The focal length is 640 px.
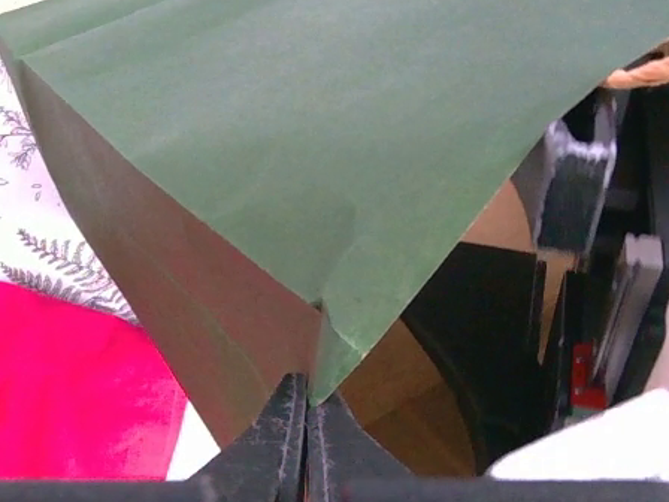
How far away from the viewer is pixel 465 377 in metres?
0.201

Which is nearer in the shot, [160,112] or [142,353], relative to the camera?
[160,112]

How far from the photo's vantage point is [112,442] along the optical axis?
0.327 m

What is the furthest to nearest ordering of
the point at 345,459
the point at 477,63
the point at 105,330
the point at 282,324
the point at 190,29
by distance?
the point at 105,330 > the point at 190,29 > the point at 477,63 > the point at 282,324 > the point at 345,459

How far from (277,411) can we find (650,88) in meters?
0.127

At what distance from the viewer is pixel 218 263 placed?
14.0 cm

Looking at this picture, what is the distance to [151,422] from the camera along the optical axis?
1.114ft

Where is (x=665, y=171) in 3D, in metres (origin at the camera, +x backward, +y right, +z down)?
(-0.145, 0.073, -0.018)

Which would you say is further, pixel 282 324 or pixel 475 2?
pixel 475 2

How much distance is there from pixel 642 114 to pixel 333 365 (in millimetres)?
104

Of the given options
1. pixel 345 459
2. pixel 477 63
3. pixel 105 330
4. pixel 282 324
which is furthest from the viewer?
pixel 105 330

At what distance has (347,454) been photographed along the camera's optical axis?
9.1 cm

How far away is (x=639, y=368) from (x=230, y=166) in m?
0.099

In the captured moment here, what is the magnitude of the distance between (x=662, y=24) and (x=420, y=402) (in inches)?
5.80

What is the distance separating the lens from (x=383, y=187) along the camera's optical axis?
13.1 centimetres

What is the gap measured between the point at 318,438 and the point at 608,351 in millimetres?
78

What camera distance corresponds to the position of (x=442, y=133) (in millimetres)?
136

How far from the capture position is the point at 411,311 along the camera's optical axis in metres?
0.219

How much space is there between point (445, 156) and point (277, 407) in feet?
0.195

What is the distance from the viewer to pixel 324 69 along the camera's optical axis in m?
0.159

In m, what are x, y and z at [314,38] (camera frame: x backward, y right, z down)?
(-0.168, -0.005, -0.054)

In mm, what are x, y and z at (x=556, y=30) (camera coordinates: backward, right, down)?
(-150, 50, -50)
